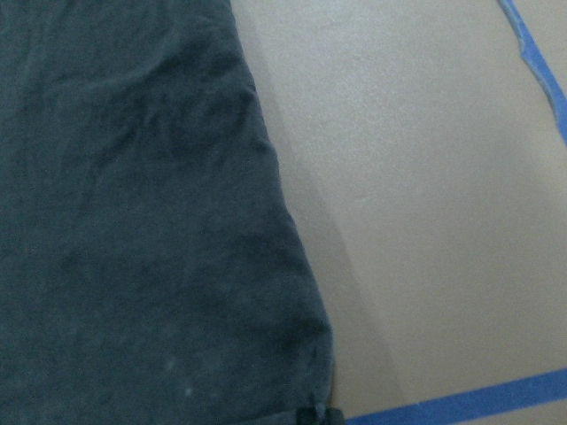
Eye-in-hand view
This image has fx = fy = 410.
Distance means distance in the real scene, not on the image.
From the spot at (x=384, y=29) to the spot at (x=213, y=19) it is 0.09 meters.
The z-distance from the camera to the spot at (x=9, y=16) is 0.26 meters.
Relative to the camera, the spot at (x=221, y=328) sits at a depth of 0.18 meters.
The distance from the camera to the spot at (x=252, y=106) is 0.21 meters.
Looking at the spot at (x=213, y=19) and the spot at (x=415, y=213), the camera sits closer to the spot at (x=415, y=213).
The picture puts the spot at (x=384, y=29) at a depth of 0.22 meters.
